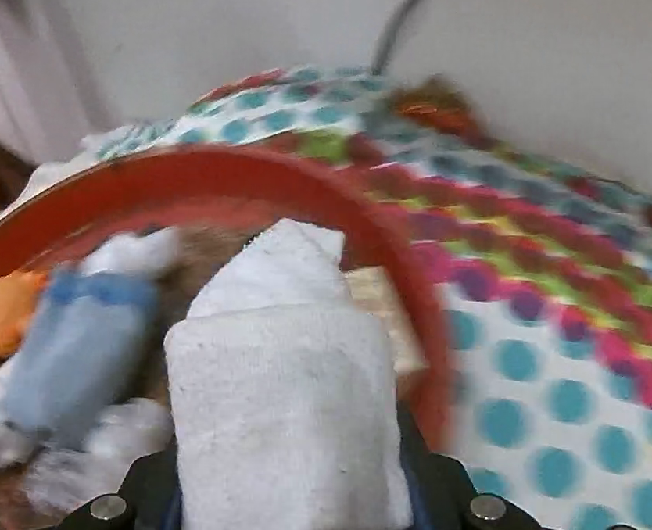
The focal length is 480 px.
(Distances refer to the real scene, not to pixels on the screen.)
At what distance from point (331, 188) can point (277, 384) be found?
0.198 m

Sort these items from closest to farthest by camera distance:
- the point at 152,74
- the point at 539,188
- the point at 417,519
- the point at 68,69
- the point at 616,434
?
the point at 417,519, the point at 616,434, the point at 539,188, the point at 152,74, the point at 68,69

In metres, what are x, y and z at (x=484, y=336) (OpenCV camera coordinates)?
(0.083, 0.036, 0.239)

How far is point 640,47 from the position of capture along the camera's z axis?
24.2cm

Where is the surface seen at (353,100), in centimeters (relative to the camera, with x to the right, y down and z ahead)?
(2.3, -13.1, 36.7)

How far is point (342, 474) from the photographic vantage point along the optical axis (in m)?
0.080

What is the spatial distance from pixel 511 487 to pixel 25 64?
122.6 centimetres

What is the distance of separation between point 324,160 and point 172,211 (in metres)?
0.113

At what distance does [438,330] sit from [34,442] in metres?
0.203

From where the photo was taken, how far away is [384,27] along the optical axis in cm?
36.5

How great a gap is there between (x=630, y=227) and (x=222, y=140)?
0.306 meters

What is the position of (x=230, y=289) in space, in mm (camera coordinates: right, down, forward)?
(-21, 5, 104)

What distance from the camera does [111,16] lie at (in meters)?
0.583

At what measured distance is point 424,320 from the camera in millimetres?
204

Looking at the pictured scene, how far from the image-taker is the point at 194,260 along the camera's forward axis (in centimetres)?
29.2

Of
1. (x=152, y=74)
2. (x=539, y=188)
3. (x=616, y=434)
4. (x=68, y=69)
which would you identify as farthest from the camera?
(x=68, y=69)

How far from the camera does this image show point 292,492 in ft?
0.254

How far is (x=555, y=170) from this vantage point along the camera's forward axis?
328mm

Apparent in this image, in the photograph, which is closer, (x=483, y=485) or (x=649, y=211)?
(x=483, y=485)

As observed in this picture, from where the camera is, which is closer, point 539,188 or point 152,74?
point 539,188

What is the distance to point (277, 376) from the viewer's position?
0.088 metres

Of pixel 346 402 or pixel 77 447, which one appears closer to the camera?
pixel 346 402

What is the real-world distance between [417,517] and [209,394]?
0.046m
